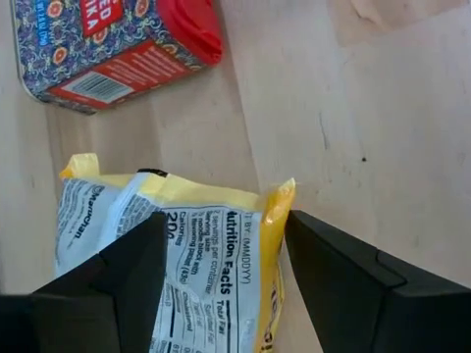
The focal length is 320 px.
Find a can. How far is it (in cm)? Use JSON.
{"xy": [103, 49], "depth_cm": 12.3}
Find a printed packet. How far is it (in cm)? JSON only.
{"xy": [219, 310], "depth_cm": 10.0}
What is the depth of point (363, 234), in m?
0.121
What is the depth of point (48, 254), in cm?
19.3
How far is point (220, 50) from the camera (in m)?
0.138
